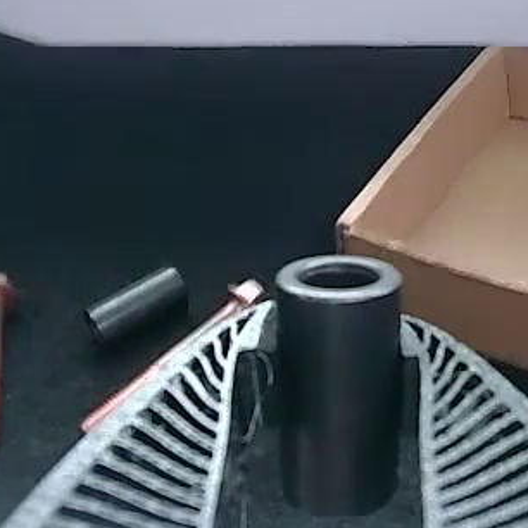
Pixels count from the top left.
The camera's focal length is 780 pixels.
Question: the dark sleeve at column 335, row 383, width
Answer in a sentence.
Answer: Side to side, the width of the dark sleeve at column 335, row 383 is about 0.019 metres.

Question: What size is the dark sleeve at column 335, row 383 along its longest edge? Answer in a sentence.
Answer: A ruler laid along the dark sleeve at column 335, row 383 would read about 0.040 metres.

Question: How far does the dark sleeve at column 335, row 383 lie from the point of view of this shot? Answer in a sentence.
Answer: The picture puts the dark sleeve at column 335, row 383 at a depth of 0.118 metres.

